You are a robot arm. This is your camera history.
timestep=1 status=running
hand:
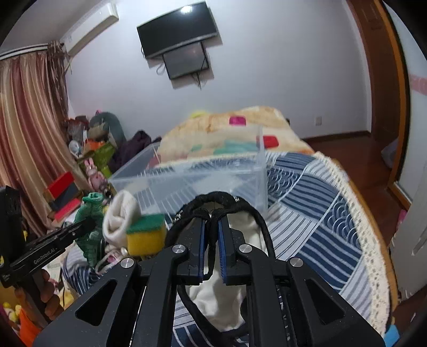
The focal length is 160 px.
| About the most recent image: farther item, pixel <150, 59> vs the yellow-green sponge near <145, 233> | pixel <150, 59> |
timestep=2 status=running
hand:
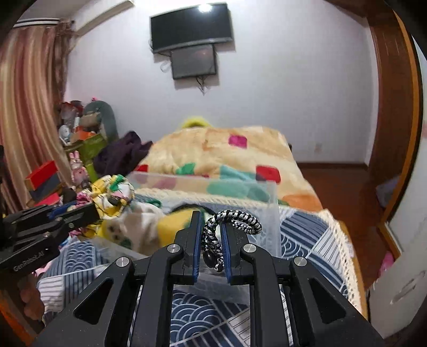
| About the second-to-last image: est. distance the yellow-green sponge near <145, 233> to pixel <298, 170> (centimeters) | 25 |
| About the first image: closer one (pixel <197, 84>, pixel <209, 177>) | pixel <209, 177> |
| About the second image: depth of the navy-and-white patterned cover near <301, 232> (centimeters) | 22 |
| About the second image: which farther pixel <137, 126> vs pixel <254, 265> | pixel <137, 126> |
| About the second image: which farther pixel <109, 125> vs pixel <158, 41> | pixel <109, 125> |
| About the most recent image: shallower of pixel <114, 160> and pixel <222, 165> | pixel <222, 165> |
